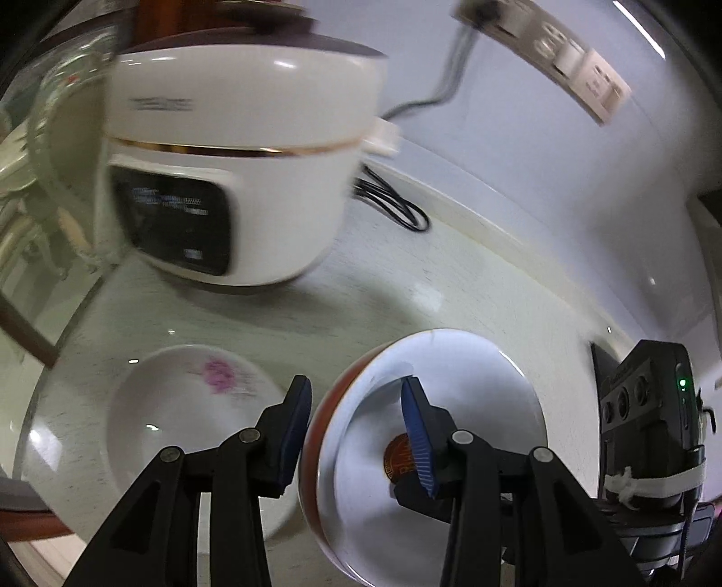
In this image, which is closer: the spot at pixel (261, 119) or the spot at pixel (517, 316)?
the spot at pixel (261, 119)
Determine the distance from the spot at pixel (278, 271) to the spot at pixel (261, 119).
roughly 4.7 inches
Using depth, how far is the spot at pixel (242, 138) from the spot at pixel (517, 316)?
roughly 15.9 inches
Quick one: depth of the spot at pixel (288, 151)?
roughly 4.9 inches
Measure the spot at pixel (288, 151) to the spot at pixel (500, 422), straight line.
roughly 6.7 inches
